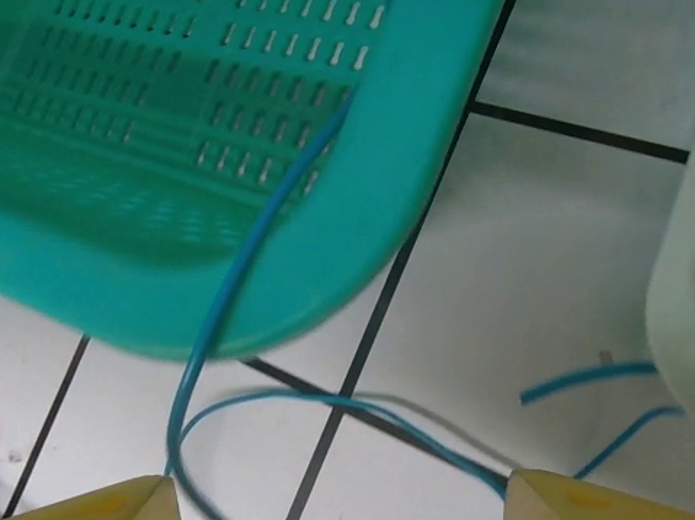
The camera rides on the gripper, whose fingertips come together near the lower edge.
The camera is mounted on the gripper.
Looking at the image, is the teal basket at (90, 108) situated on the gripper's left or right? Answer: left
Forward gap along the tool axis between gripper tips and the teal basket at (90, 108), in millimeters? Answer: 164 millimeters
